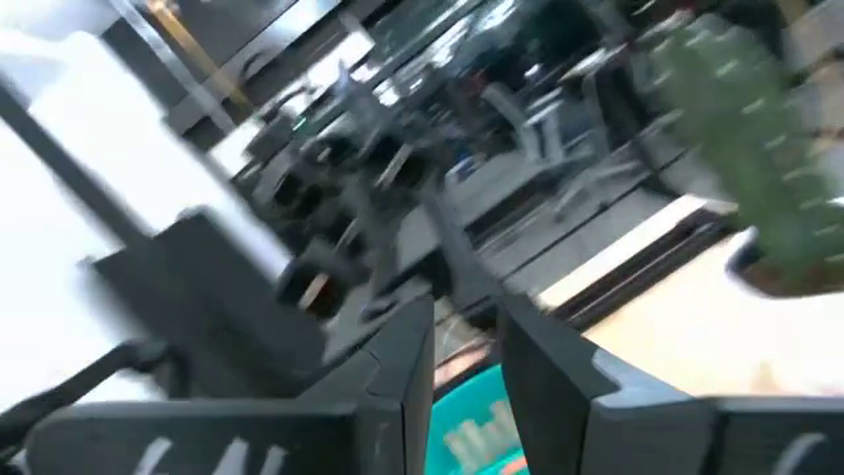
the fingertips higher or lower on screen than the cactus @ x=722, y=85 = lower
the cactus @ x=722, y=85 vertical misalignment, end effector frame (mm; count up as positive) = 51
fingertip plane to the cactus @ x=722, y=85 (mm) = 210
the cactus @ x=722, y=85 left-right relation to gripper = right
